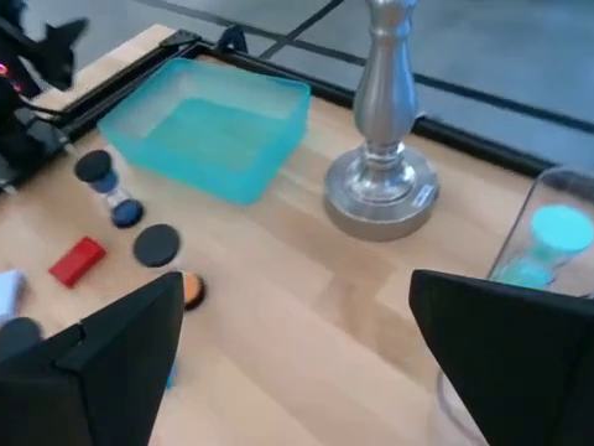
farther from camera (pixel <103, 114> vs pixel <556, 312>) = pixel <103, 114>
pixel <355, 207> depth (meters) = 0.455
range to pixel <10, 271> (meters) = 0.467
